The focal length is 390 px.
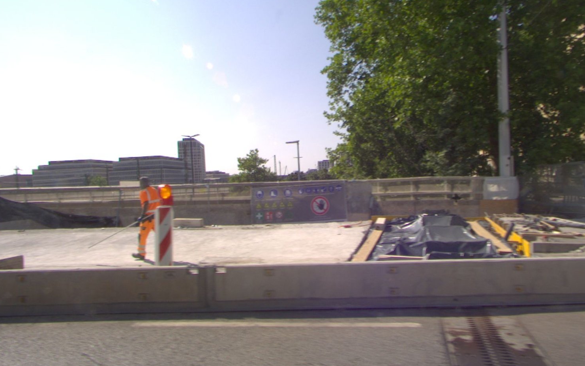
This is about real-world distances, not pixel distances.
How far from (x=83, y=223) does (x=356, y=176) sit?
421 inches

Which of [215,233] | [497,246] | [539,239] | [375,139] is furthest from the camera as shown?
[375,139]

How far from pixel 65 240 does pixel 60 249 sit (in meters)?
1.45

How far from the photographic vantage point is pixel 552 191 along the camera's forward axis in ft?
48.6

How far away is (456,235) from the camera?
28.5ft

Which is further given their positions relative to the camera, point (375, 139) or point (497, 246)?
point (375, 139)

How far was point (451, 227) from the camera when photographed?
9.03 metres

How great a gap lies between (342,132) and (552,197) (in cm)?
973

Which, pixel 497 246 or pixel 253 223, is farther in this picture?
pixel 253 223

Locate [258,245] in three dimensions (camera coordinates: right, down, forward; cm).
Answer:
(-85, 150, 972)

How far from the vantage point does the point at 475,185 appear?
1386 cm

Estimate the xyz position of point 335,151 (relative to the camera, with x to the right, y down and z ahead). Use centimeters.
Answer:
(229, -162, 2046)

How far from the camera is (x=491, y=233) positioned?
33.3ft

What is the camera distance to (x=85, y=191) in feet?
49.1

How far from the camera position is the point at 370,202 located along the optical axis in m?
14.0

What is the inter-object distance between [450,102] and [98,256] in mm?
12284

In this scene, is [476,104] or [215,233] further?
[476,104]

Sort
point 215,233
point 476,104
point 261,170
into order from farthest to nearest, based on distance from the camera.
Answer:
1. point 261,170
2. point 476,104
3. point 215,233

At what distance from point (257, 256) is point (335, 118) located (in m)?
12.0

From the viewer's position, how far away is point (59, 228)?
13646mm

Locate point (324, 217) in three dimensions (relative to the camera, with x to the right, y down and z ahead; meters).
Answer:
(1.18, 1.19, 13.96)

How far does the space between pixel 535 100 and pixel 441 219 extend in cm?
792

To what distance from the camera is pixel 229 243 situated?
33.2ft
